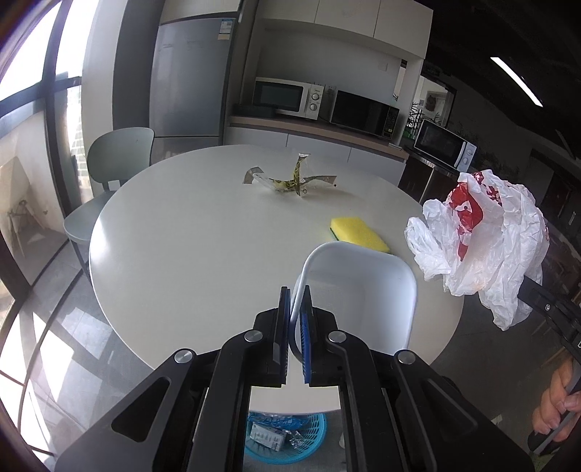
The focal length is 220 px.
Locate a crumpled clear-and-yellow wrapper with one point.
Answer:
(294,180)

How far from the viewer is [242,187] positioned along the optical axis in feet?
1.476

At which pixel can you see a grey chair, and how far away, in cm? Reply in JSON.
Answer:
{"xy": [113, 171], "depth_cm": 81.0}

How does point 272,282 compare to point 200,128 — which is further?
point 200,128

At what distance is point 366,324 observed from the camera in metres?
0.115

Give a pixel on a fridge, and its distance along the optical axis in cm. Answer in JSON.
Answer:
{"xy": [189, 84], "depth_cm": 94.4}

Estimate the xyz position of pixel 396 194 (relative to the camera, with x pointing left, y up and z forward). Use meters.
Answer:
(-0.298, 0.132, 0.591)

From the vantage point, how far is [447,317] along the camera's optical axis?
10.00 inches

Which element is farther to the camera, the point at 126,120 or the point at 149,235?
the point at 126,120

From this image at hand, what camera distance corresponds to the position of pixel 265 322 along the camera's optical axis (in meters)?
0.090

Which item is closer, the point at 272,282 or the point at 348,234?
the point at 272,282

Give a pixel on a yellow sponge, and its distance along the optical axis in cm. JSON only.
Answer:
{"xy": [358, 234], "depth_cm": 32.9}

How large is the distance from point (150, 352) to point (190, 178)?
401 millimetres

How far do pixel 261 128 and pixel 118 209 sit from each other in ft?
3.625

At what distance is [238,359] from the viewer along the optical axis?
0.065 metres

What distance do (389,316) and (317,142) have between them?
131.3 cm

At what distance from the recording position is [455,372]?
83.7cm

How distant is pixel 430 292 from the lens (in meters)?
0.291

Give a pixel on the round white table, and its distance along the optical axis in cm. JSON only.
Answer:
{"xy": [182, 254], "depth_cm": 27.3}

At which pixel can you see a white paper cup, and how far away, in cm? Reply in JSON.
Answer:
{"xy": [363, 291], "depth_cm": 12.1}

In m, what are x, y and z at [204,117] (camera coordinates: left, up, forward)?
(0.519, 0.714, 1.088)

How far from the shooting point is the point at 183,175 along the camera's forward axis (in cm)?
46.5

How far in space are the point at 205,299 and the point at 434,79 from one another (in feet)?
15.431
